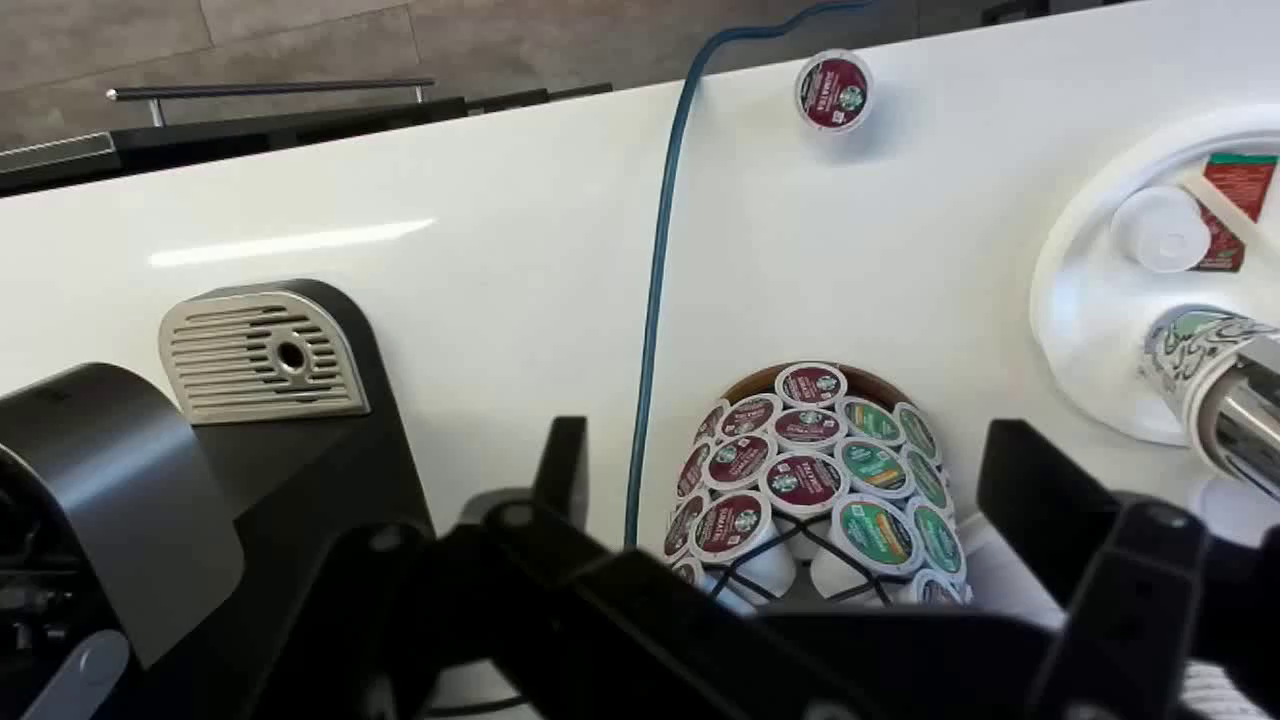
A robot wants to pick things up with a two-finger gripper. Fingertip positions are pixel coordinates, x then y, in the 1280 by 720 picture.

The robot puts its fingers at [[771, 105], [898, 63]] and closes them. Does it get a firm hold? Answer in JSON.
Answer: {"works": true}

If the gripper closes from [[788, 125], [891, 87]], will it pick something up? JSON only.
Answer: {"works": true}

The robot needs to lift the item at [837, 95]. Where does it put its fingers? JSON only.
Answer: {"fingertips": [[784, 71], [885, 110]]}

